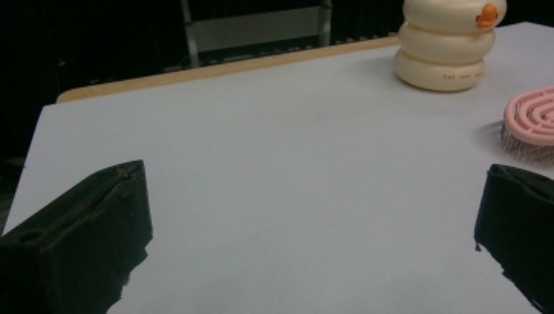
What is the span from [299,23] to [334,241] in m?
1.81

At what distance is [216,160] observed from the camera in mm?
283

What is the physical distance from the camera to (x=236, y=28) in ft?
5.72

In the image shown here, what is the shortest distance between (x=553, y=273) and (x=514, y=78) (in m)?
0.43

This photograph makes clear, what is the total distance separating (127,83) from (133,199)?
16.99 inches

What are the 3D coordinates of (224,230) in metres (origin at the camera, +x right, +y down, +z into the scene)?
(-0.035, 0.048, 0.218)

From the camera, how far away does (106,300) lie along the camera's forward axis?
2.79 inches

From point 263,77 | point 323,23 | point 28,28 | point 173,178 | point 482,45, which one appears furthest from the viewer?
point 323,23

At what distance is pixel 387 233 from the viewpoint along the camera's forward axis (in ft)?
0.69

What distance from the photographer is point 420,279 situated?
0.18m

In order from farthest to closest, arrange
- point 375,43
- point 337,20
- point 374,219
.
point 337,20 → point 375,43 → point 374,219

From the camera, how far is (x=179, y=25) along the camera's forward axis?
1636 mm

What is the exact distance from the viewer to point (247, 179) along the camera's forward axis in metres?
0.26

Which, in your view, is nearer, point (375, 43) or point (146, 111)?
point (146, 111)

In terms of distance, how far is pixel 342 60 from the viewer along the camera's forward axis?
0.48 meters

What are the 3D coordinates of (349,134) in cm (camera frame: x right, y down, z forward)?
(6.8, -2.1, 31.1)

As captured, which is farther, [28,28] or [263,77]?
[28,28]

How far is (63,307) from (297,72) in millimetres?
412

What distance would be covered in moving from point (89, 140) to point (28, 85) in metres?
1.17

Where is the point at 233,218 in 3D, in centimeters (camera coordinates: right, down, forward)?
(-3.0, 4.2, 22.6)

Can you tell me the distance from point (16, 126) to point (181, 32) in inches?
32.09

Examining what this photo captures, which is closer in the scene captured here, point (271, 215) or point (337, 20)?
point (271, 215)

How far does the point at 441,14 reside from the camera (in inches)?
13.21
